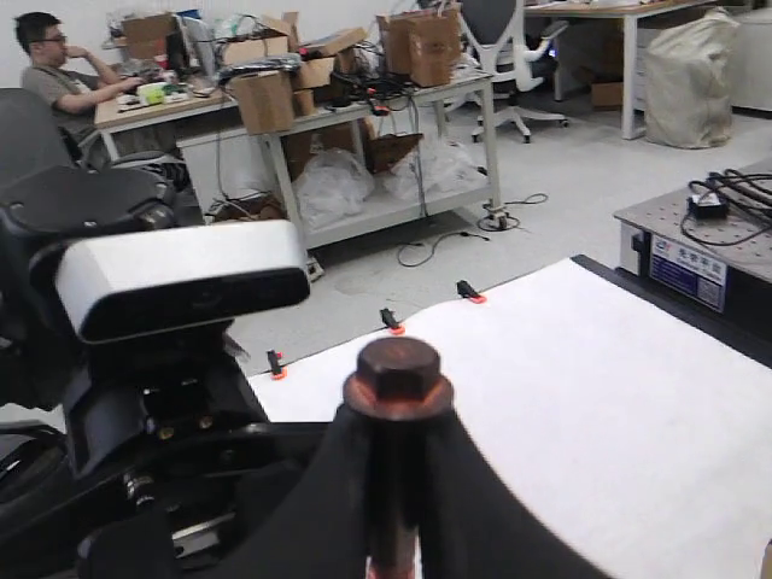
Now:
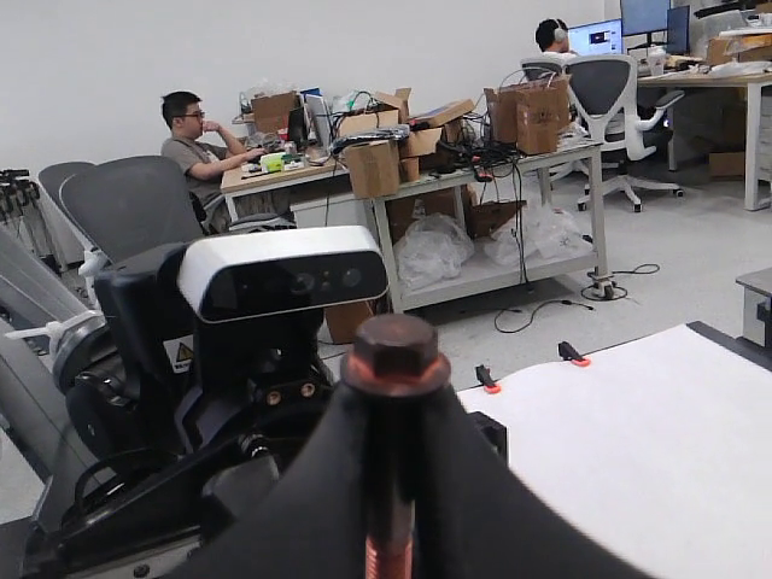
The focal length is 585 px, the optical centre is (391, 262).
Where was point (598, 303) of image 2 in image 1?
[494, 233]
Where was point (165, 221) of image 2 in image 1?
[32, 162]
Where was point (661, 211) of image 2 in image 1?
[549, 142]
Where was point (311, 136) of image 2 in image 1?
[194, 64]
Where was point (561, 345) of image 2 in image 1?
[459, 284]
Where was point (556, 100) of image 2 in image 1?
[448, 30]
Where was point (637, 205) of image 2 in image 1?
[527, 136]
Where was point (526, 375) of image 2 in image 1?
[427, 315]
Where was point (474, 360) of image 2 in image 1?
[380, 295]
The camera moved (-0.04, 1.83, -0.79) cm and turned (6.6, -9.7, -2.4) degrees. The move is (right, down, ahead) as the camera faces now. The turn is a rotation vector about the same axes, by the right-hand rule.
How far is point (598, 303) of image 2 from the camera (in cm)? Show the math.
Match in image 1: (494, 233)
Lens distortion: small
Corrected for the turn = (494, 233) rotated by (-6.6, 9.7, 2.4) degrees = (600, 308)
Shift in y = 308 - 303 = 5 px, too small to triangulate
Estimated depth ≈ 258.3 cm
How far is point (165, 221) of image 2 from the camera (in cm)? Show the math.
Match in image 1: (32, 162)
Lens distortion: small
Corrected for the turn = (32, 162) rotated by (-6.6, 9.7, 2.4) degrees = (163, 224)
Shift in y = 224 - 221 = 3 px, too small to triangulate
Estimated depth ≈ 237.6 cm
